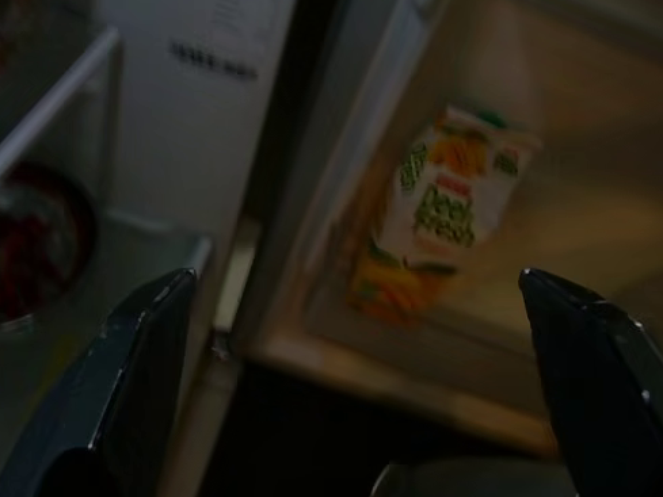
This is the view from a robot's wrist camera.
(1) which is deeper the juice carton at (x=439, y=213) or the surface at (x=75, y=425)
Solution: the juice carton at (x=439, y=213)
(2) Would you say the surface at (x=99, y=125) is behind the surface at (x=652, y=347), depth-wise, from the camera's view?
Solution: yes
(3) distance from the juice carton at (x=439, y=213) to the surface at (x=168, y=373)? Roughly is fine. Write numbers in words.
Solution: thirty-eight centimetres
(4) Can you tell how far the surface at (x=168, y=373) is from the camera? Roughly is fine. Write numbers in words.
Solution: nine centimetres
